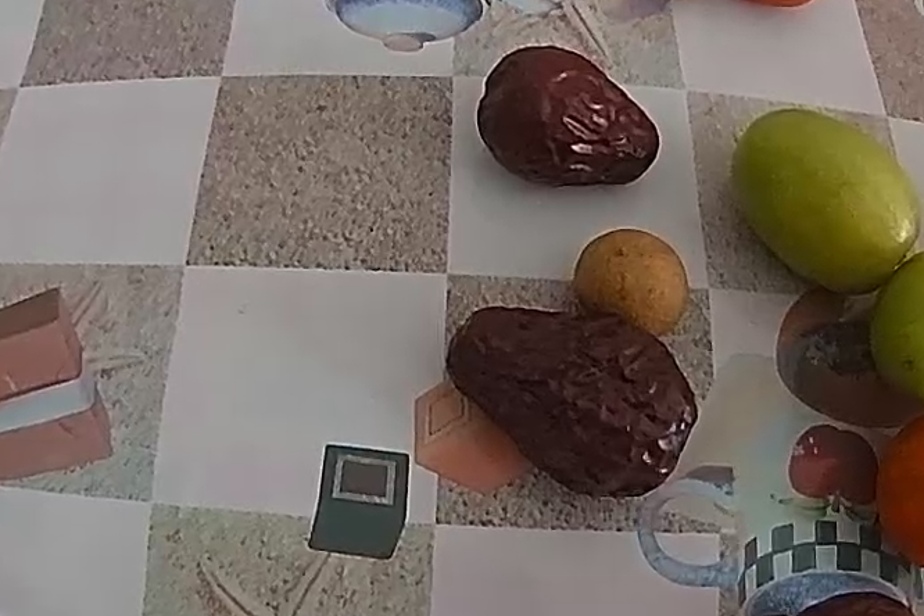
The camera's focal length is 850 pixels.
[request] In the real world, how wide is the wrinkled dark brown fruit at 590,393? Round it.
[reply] 3 cm
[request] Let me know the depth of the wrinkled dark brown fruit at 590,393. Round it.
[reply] 16 cm
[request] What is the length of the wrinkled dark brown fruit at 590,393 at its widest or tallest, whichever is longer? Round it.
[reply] 5 cm
